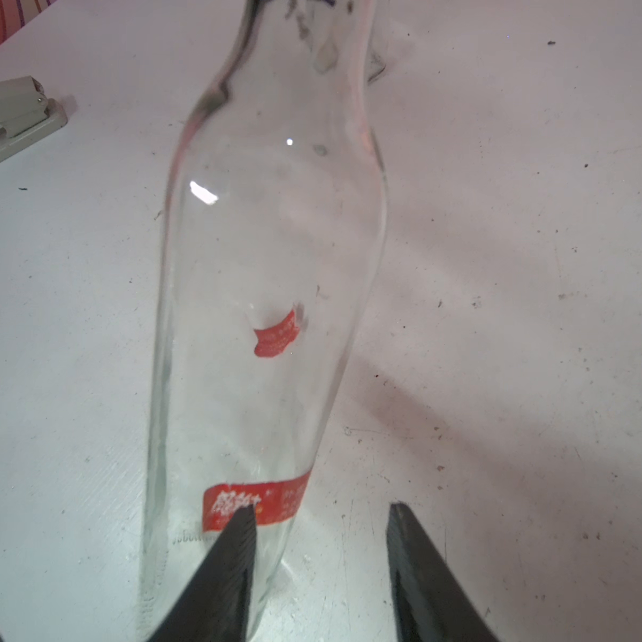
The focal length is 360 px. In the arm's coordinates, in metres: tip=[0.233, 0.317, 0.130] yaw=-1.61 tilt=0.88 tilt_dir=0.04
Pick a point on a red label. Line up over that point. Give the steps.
Red label: pixel (279, 335)
Going straight down, the gripper lands at: (345, 506)
Error right in the picture: about -0.043 m
Error up in the picture: about 0.097 m
Picture right, in the arm's axes = (cos(yaw), sin(yaw)) = (cos(-1.61), sin(-1.61)) = (-0.039, -0.999)
Picture up, in the arm's axes = (-sin(yaw), cos(yaw)) = (0.999, -0.039)
Move = error right * picture right + error up * picture up = -0.043 * (-0.039, -0.999) + 0.097 * (0.999, -0.039) = (0.099, 0.039) m
Goal = tip + move = (0.233, 0.317) + (0.099, 0.039) = (0.332, 0.356) m
Distance to move = sqrt(0.099^2 + 0.039^2) = 0.106 m
Already lined up (within 0.02 m)? 0.106 >= 0.02, so no
